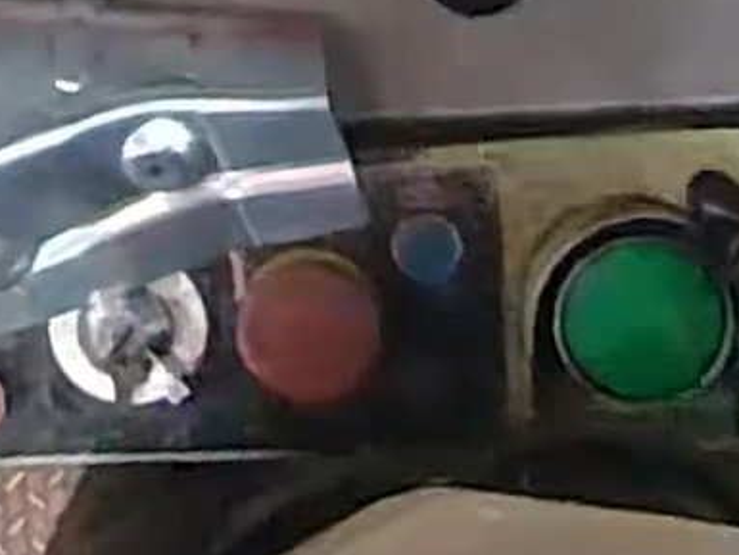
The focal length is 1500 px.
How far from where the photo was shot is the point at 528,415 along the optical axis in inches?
25.00

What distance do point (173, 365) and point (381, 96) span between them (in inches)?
5.69

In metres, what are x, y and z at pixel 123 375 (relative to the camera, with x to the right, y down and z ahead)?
(-0.104, 0.041, 0.631)

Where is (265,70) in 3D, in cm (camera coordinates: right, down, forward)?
(-4.1, -8.1, 57.9)

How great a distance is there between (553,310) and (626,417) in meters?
0.054

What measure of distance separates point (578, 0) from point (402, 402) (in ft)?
0.601

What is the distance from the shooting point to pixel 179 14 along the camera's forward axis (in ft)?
1.911

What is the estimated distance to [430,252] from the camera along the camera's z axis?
0.633m

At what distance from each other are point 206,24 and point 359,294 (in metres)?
0.133

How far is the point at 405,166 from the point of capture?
0.633m

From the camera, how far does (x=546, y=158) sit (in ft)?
2.088

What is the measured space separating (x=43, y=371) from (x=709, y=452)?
0.916ft

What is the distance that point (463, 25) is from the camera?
629 mm

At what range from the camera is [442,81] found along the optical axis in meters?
0.632

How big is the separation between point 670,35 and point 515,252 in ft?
0.362

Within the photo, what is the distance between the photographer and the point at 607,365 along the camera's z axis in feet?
2.037

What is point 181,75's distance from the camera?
1.863 feet

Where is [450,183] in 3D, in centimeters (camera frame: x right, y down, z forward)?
(3.3, -4.0, 63.6)
